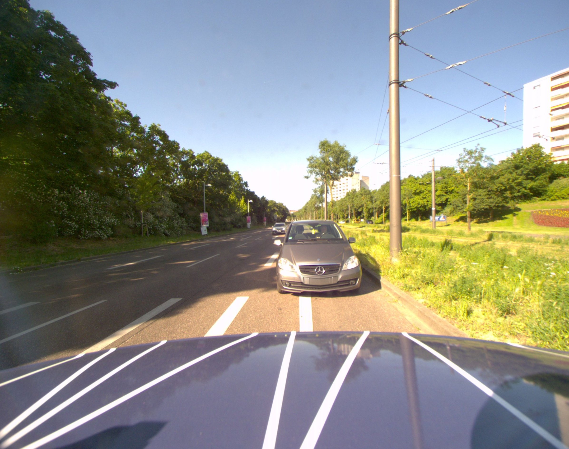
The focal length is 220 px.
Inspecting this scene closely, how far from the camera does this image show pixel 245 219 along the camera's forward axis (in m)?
51.8

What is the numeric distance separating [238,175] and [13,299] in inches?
2104

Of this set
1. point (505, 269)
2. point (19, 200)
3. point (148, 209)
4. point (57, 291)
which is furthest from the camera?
point (148, 209)

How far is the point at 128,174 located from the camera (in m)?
21.1

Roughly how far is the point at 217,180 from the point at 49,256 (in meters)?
19.8

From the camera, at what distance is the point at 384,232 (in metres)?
23.7

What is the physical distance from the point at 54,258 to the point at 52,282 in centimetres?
541

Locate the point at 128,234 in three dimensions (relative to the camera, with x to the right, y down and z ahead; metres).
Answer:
(-12.58, 0.84, 18.12)

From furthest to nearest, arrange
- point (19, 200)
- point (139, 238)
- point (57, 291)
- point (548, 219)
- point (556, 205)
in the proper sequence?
point (556, 205), point (548, 219), point (139, 238), point (19, 200), point (57, 291)

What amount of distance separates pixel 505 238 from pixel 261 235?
71.8ft

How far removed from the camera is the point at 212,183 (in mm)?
30921

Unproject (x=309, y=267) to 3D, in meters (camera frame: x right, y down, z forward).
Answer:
(0.49, 0.84, 4.21)

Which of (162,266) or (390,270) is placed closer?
(390,270)

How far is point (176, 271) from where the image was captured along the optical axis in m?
8.13

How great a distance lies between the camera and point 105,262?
11.0m

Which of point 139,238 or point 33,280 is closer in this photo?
point 33,280

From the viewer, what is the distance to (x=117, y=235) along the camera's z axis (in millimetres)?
17114

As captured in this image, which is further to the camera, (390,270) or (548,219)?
(548,219)

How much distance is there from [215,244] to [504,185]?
41802 millimetres

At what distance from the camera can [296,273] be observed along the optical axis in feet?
13.6

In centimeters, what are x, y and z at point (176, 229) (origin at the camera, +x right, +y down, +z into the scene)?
(-1106, 47, 2275)

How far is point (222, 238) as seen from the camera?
24705 mm

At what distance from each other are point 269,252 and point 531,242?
15.1 meters
